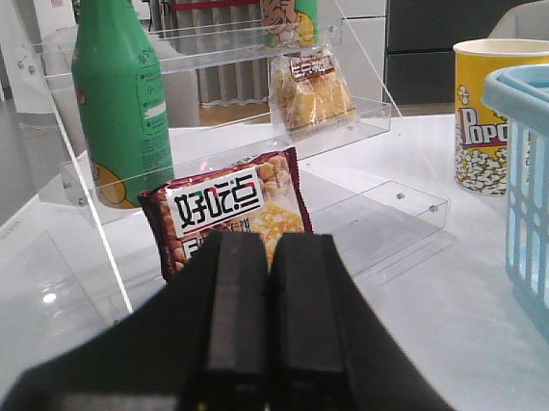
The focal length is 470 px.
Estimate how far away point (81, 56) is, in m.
0.347
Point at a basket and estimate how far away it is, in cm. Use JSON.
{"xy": [540, 190], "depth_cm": 33.8}
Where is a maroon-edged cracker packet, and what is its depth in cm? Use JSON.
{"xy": [228, 215], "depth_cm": 37.2}
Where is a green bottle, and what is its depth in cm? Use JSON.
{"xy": [120, 93], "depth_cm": 35.0}
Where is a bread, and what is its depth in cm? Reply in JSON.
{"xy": [312, 91], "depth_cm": 49.3}
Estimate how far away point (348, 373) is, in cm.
6.9
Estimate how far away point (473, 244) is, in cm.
49.4
